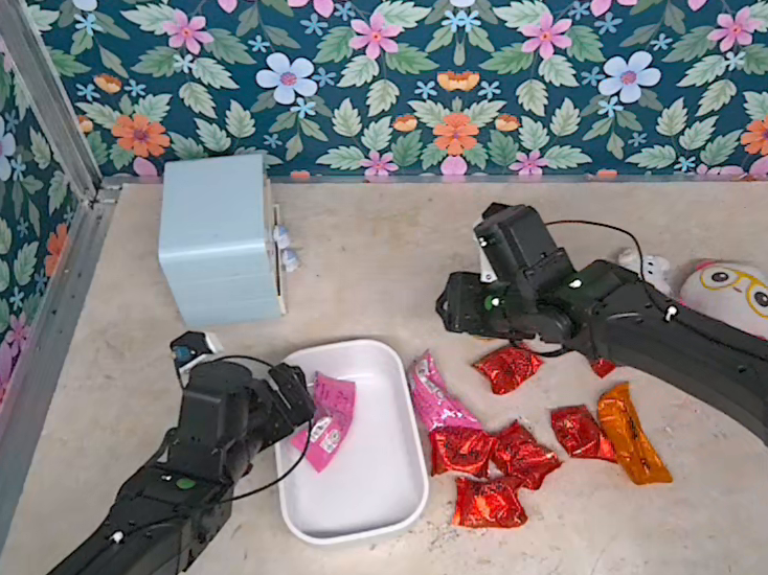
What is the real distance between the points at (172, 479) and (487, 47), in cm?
71.6
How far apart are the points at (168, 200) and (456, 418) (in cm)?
45.9
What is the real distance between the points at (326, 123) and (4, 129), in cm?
44.7
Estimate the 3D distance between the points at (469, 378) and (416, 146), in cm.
40.4
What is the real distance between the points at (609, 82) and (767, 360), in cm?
66.5
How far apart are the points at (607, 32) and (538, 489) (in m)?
0.622
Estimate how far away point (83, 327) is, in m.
1.053
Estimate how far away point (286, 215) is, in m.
1.177
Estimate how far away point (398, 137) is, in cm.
120.3
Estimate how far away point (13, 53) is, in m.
1.045
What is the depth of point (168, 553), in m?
0.588
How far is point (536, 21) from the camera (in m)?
1.052
